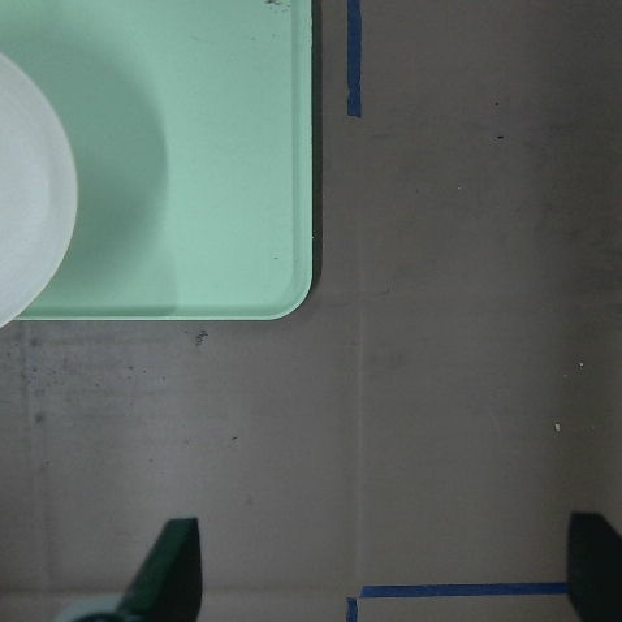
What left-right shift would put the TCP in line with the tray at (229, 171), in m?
From here, 0.091m left.

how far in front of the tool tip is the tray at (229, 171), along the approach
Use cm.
29.5cm more.

